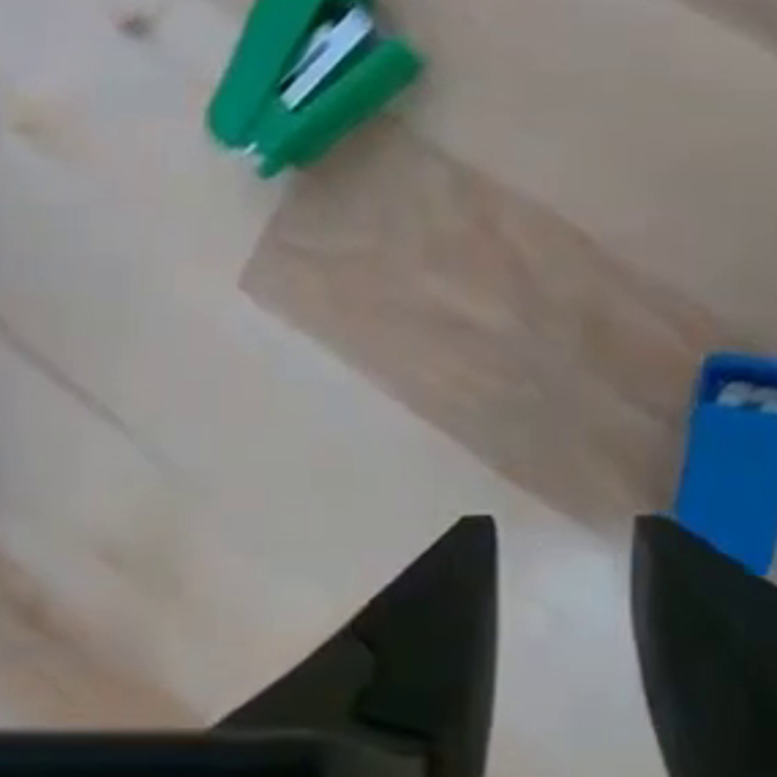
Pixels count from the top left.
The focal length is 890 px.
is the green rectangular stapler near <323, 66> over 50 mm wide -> no
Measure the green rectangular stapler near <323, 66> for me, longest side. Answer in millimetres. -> 39 mm
